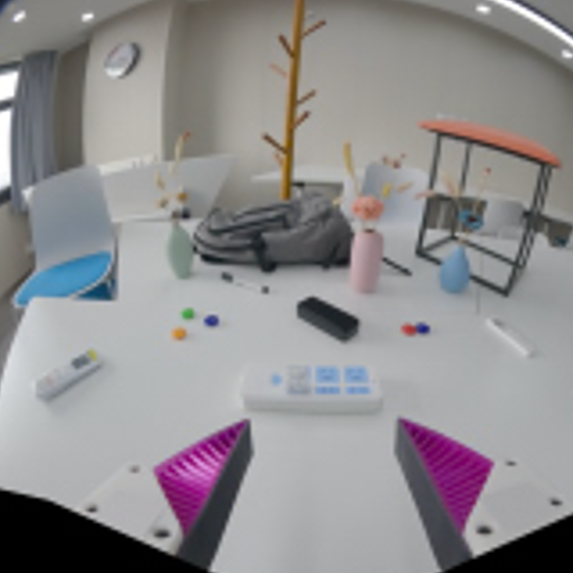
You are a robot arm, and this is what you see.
The table seen at x=571, y=392 or the spot at pixel x=438, y=84: which one is nearer the camera?
the table seen at x=571, y=392
Of the two, the spot at pixel x=503, y=506 and the spot at pixel x=263, y=435, which one is farther back?
the spot at pixel x=263, y=435
I need the actual distance from the spot at pixel x=162, y=220 to the table seen at x=571, y=392, not the on-screen one.
approx. 77.5 in
Find the depth of the spot at pixel x=481, y=517.
approx. 2.3 in
In this picture, how far from the camera is the spot at pixel x=220, y=102?
approx. 98.2 in
Check if the spot at pixel x=162, y=220 is closer to camera than the spot at pixel x=166, y=84.
yes
